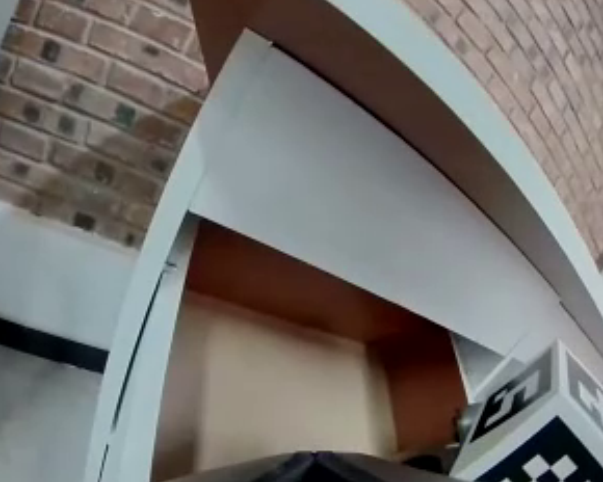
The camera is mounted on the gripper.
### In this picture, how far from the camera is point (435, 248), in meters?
Estimated at 0.185 m.

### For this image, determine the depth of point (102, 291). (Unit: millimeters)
Somewhere near 644 mm.

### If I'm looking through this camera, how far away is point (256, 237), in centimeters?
15.7 cm or so.

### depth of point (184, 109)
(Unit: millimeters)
Roughly 595 mm from the viewpoint.

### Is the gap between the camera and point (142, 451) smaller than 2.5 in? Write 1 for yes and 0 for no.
0

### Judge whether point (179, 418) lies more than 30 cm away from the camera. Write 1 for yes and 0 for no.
0

